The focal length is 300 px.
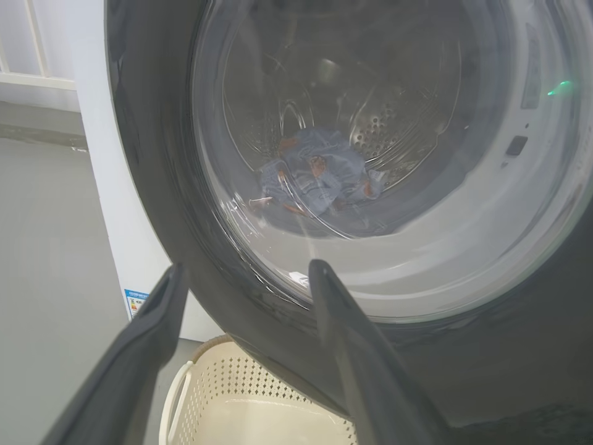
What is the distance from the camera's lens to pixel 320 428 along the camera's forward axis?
18.54 inches

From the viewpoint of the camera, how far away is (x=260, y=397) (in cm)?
47.3

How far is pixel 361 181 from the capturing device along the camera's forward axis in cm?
42.7

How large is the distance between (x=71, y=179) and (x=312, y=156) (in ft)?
2.652

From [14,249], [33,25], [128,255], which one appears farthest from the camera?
[33,25]

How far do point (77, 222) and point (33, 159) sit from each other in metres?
0.422

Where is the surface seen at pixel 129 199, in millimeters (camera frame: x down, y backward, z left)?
(-27, -348, 203)

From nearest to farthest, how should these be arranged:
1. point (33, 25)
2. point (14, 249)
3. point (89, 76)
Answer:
point (89, 76)
point (14, 249)
point (33, 25)

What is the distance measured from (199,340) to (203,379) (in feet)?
0.354

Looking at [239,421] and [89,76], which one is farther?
[239,421]

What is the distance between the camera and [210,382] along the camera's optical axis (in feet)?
1.403

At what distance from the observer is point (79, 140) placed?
0.935 metres

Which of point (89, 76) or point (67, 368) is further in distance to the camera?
point (67, 368)

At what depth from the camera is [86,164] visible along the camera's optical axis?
90.8 cm

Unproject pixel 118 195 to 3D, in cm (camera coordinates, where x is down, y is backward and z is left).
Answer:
(-3.2, -34.4, 21.4)

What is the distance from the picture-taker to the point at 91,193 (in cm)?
78.8

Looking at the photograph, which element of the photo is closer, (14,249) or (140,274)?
(140,274)

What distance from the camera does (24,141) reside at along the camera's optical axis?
3.107 ft

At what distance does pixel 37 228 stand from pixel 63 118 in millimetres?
583

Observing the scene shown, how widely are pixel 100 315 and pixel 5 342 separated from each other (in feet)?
0.489

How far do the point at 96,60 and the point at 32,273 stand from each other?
52.2 centimetres

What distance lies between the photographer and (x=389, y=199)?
0.413 m

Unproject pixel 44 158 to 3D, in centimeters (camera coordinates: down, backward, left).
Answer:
(-21.3, -89.7, 83.4)
